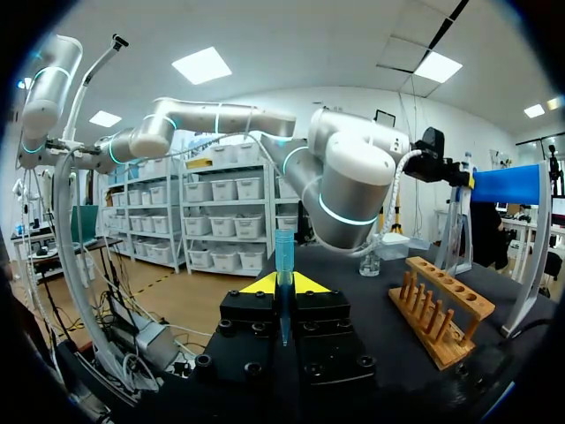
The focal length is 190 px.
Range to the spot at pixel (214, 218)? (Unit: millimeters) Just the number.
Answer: 2045
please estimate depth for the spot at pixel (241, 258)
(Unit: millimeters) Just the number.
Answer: 2078
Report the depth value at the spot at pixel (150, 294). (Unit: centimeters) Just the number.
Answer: 146.7
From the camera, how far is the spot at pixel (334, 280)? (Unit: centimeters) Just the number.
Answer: 44.8
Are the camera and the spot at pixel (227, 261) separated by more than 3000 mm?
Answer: No
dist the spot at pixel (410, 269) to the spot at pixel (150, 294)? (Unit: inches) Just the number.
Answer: 88.7
